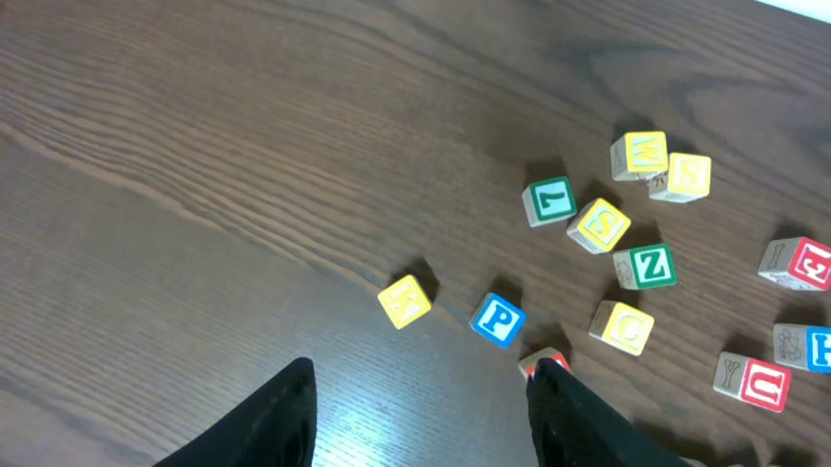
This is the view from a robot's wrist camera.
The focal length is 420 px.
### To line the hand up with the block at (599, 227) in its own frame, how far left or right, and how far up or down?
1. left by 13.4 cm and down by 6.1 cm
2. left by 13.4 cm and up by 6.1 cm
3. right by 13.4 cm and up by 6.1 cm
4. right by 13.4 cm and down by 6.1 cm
4. right by 13.4 cm and down by 6.1 cm

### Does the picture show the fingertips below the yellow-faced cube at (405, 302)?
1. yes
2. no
1. yes

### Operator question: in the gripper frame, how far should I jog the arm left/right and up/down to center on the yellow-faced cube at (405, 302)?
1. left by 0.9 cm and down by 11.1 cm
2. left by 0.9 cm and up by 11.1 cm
1. left by 0.9 cm and down by 11.1 cm

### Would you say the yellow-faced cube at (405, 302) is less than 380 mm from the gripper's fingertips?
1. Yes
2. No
1. Yes

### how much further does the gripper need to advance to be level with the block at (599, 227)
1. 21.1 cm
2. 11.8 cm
1. 21.1 cm

